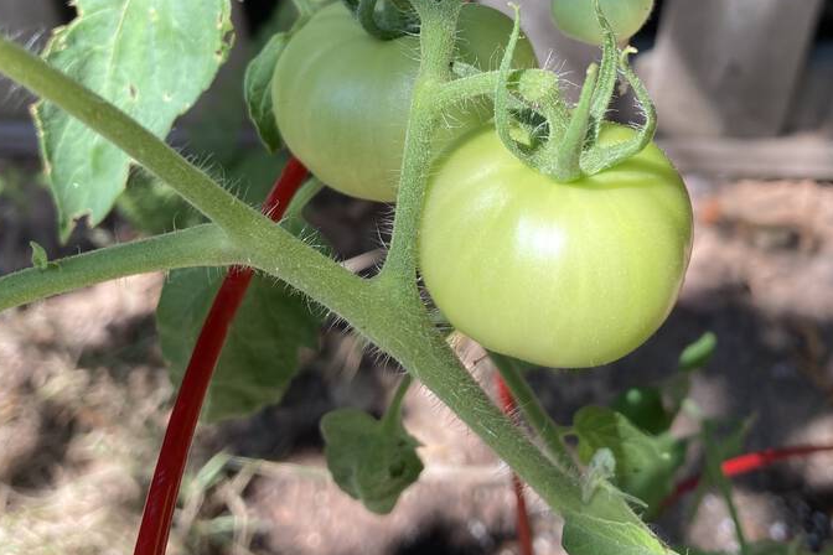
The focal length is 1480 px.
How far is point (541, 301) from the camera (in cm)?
26.1
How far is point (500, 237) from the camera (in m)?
0.262
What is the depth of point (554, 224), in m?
0.261
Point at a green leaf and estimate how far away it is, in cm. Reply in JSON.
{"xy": [132, 60], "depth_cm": 33.3}
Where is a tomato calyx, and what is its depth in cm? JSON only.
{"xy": [565, 123], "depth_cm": 26.4}
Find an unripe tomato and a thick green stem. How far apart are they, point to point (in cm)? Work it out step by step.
Unripe tomato: at (553, 250), depth ~ 26.0 cm
Thick green stem: at (420, 146), depth ~ 27.4 cm
Gap across the image ~ 3.0 cm
Depth gap = 27.4 - 26.0 = 1.4 cm
Straight-line distance = sqrt(gap across the image**2 + depth gap**2) = sqrt(3.0**2 + 1.4**2) = 3.3 cm
